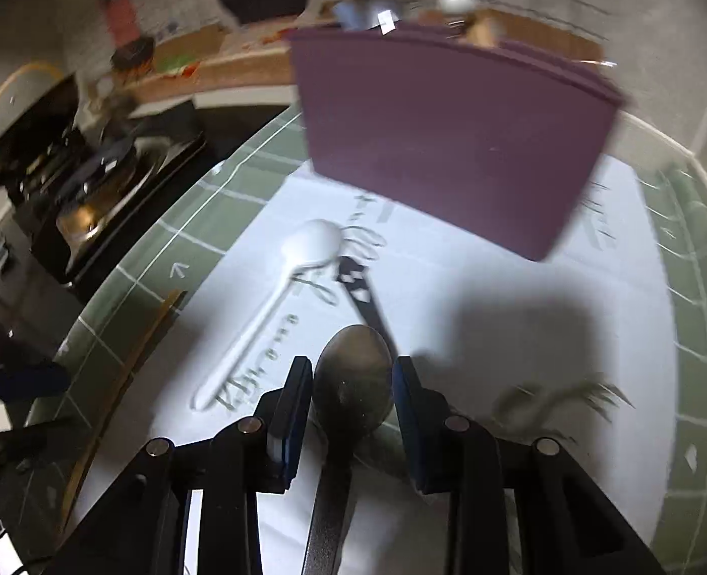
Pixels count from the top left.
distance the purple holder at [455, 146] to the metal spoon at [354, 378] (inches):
4.7
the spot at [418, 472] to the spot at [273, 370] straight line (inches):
3.5
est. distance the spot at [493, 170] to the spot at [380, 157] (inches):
2.7
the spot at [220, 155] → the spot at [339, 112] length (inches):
5.6
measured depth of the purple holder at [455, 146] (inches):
5.5
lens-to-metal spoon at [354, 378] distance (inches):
5.0
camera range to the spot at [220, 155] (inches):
9.8
